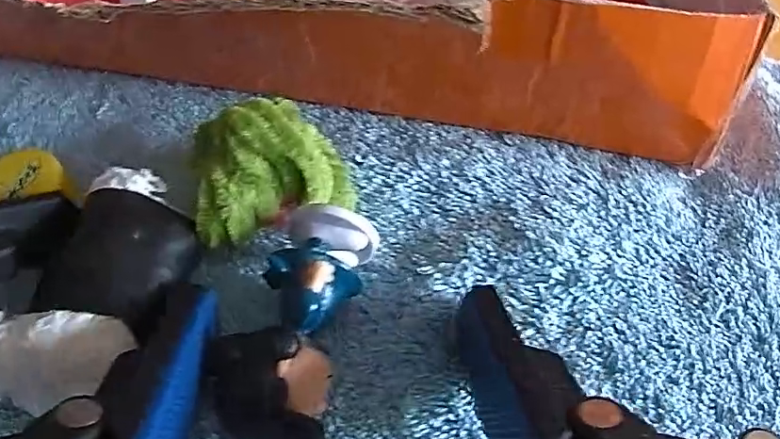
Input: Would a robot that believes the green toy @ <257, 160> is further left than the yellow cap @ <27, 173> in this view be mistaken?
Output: Yes.
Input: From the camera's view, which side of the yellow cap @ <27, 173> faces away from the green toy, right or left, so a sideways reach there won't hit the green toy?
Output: Left.
